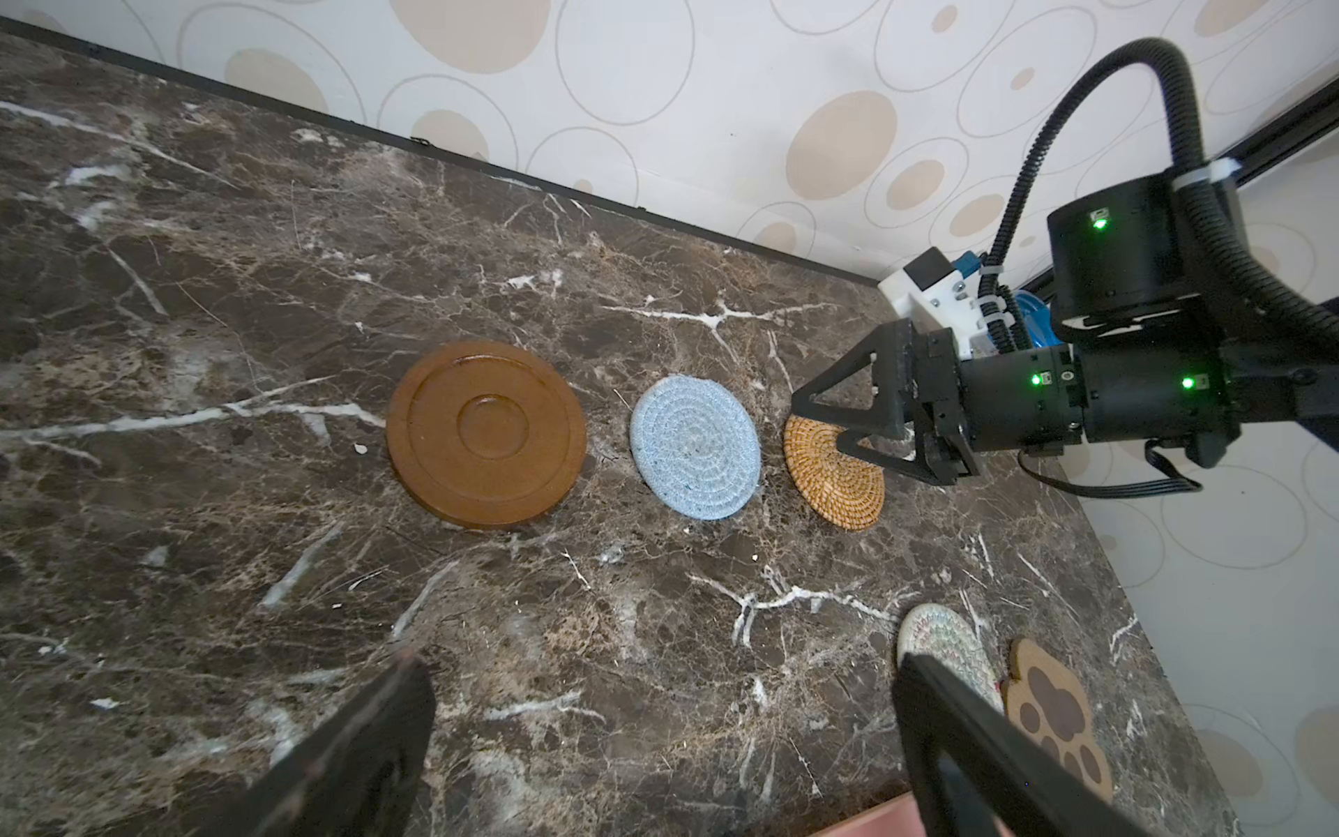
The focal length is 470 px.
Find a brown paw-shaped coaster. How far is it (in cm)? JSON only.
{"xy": [1048, 710], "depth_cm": 38.5}
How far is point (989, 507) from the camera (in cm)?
48.1
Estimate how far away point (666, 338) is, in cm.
37.8
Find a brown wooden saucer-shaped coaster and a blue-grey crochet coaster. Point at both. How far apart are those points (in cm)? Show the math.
Brown wooden saucer-shaped coaster: pixel (485, 423), depth ≈ 27.4 cm
Blue-grey crochet coaster: pixel (694, 437), depth ≈ 33.8 cm
Offset in the image plane ≈ 12.7 cm
Depth offset = 33.8 - 27.4 = 6.4 cm
Straight-line distance = √(offset in the image plane² + depth offset²) = √(12.7² + 6.4²) = 14.2 cm
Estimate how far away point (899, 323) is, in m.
0.285
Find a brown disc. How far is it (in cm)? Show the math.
Location: (839, 483)
Edges: (785, 427), (877, 518)
Size in the image = √((877 - 785)² + (518 - 427)²) = 129 px
Physical size ≈ 10.4 cm
Depth = focal length × physical size / size in the image = 470 × 10.4 / 129 = 37.9 cm
